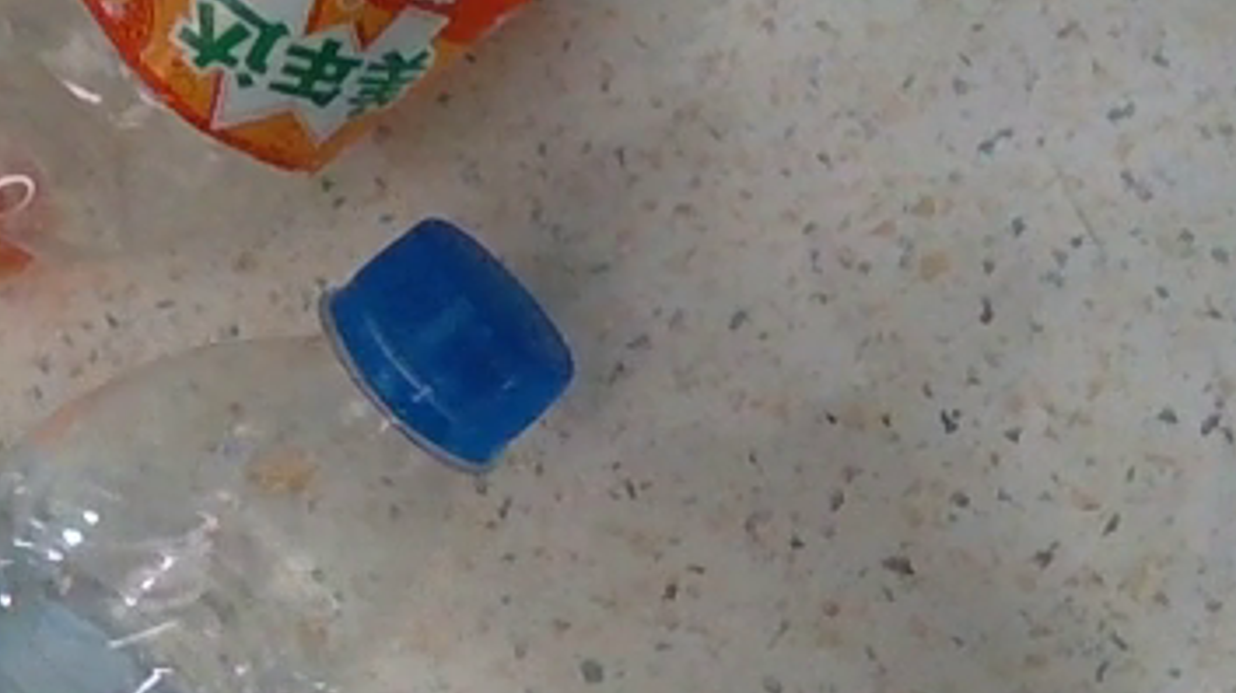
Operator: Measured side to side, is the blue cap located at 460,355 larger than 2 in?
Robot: no
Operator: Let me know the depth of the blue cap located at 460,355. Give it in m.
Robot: 0.179
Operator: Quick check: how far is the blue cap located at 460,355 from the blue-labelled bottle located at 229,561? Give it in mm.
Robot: 60
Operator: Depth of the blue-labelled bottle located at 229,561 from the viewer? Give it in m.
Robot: 0.211
